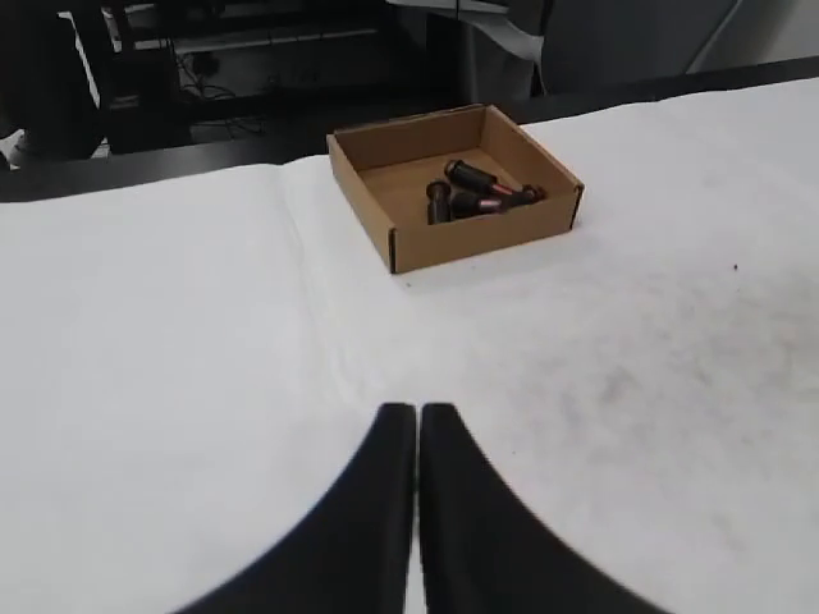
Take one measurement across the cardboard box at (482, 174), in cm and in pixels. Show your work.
Real span ≈ 16.3 cm
Edges: (351, 205), (556, 158)
Span in pixels = √((556 - 351)² + (205 - 158)²) = 210 px
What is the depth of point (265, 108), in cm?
214.5
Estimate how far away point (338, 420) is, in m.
0.35
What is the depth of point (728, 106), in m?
0.65
